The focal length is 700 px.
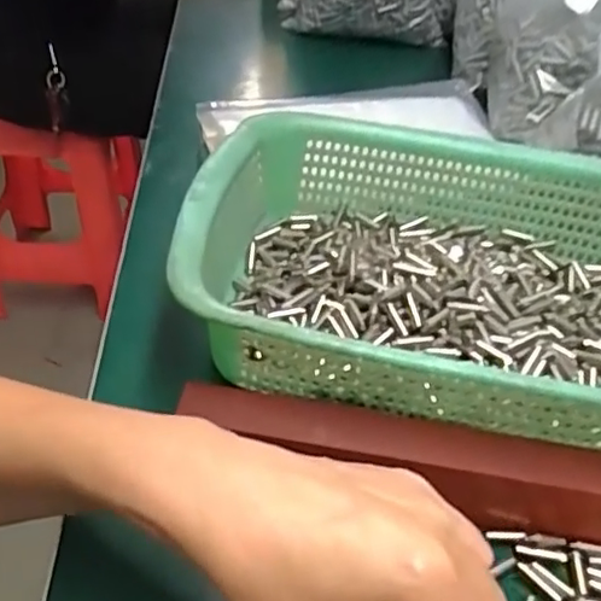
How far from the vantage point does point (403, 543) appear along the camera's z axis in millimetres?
206

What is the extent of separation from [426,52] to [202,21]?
0.878 ft

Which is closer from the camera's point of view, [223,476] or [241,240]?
[223,476]

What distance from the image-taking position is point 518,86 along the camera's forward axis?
2.050ft

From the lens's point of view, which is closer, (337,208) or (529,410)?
(529,410)

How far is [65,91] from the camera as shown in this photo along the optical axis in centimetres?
116.7

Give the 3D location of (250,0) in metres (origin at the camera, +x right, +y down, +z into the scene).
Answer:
(-0.070, -0.390, 0.946)

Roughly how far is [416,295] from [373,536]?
0.628 feet

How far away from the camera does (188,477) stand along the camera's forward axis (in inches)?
8.15

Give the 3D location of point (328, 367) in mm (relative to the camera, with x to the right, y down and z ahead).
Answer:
(12, 33, 335)

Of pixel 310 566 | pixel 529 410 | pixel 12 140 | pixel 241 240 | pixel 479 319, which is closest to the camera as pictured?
pixel 310 566

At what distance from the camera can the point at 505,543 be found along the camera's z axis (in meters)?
0.318

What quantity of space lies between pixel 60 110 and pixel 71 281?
0.376m

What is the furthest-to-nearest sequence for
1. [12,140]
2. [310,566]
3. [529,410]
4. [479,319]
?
[12,140] > [479,319] > [529,410] > [310,566]

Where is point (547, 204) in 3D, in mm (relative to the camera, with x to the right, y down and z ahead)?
(157, -60, 476)

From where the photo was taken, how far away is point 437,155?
48.4 cm

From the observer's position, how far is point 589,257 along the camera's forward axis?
1.600ft

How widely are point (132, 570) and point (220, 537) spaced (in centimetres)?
9.7

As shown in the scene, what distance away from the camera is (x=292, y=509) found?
205 millimetres

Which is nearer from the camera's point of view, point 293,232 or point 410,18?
point 293,232

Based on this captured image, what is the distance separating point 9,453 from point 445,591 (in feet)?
0.506

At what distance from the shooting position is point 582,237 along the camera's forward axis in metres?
0.483

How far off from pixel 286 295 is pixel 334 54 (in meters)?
0.513
